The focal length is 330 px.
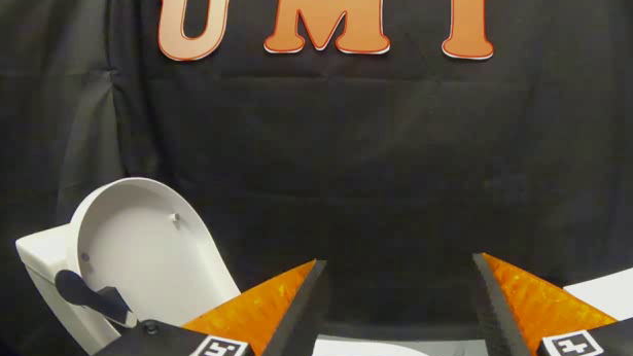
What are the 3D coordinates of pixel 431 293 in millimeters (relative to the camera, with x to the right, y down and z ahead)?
(417, 546, 1191)

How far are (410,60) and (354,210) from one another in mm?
601

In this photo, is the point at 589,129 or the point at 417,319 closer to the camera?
the point at 589,129

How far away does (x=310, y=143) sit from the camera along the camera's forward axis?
108.7 cm

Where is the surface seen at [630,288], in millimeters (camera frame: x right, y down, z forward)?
(555, 295, 382)

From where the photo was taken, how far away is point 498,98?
3.045 feet

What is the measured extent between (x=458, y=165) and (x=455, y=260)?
0.43 m

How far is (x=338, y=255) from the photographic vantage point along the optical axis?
120.0 cm

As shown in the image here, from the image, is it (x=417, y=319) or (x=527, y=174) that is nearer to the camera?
(x=527, y=174)

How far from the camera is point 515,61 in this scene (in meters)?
0.88

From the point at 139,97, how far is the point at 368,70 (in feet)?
2.99

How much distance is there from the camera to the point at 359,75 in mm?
990

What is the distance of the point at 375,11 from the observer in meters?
0.91

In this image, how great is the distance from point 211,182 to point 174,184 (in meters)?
0.19

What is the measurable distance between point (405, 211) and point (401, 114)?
376 millimetres

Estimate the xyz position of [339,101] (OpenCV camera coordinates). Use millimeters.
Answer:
(68, -277, 1027)

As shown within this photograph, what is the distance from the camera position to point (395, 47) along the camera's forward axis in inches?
37.10

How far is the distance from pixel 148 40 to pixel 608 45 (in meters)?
1.80

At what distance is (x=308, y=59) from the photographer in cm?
100.0

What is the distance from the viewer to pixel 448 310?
1.21 m

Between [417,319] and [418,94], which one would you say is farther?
[417,319]
